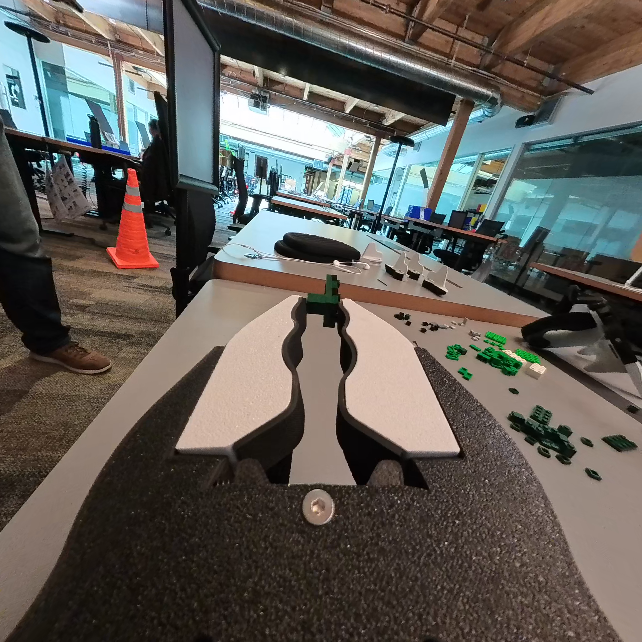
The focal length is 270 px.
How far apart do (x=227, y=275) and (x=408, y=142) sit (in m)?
4.923

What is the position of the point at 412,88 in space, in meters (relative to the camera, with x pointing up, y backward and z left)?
(3.726, -4.310, -1.469)

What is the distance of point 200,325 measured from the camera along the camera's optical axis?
1.031 feet

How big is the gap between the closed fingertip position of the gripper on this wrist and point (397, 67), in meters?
5.197

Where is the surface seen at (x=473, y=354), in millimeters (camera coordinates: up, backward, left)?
(-50, -405, -229)

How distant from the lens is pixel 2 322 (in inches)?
48.95

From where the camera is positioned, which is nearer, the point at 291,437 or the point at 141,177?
the point at 291,437

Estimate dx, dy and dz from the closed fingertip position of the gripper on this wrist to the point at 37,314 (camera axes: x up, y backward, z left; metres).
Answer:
(0.013, -0.839, 1.032)

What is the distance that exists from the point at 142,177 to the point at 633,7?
5657 mm

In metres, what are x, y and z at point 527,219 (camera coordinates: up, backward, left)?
(1.730, -4.590, -3.513)

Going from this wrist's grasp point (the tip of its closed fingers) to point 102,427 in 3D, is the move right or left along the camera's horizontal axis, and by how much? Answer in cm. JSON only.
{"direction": "left", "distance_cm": 14.1}

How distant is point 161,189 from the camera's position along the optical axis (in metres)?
2.898

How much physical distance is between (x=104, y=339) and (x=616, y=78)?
6.173m

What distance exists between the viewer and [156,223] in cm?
363.2

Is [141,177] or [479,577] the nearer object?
[479,577]

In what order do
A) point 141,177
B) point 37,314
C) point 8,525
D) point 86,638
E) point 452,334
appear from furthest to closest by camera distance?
point 141,177 > point 37,314 > point 452,334 > point 8,525 > point 86,638

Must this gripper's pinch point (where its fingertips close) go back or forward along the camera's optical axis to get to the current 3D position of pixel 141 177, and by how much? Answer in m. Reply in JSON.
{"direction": "forward", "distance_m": 2.677}

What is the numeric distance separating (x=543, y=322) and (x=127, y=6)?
6023 millimetres

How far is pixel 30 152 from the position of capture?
98.38 inches

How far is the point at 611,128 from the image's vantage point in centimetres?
344.3

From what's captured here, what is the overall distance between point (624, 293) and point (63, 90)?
27.096ft

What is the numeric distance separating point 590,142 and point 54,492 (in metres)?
5.942

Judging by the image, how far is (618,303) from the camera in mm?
1432

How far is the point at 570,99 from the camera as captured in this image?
3977 mm

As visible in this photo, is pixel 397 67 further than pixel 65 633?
Yes

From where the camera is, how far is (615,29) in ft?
10.819

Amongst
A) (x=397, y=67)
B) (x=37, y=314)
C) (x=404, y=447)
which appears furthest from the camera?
(x=397, y=67)
